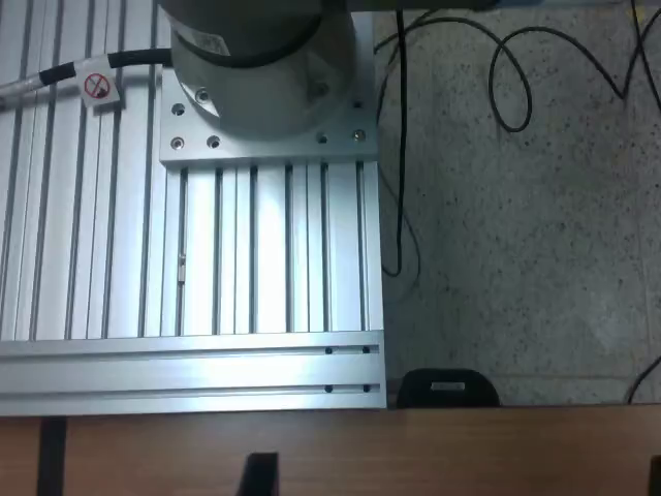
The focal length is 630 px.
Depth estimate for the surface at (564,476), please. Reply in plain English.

About 1.7 ft.

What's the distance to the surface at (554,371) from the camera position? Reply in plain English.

Approximately 4.0 ft.

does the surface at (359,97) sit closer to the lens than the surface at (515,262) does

Yes.

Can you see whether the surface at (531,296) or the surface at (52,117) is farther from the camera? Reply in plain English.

The surface at (531,296) is deeper.

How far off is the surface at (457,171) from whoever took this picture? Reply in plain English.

I'd estimate 4.4 ft.

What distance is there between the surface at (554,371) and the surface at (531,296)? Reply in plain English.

Roughly 0.5 ft.

